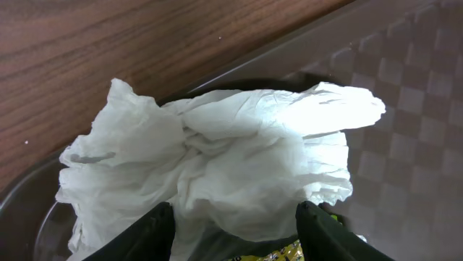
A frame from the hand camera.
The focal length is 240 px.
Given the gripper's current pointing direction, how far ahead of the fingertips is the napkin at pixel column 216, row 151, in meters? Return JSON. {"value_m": 0.017}
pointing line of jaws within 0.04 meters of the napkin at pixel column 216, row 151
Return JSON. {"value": true}
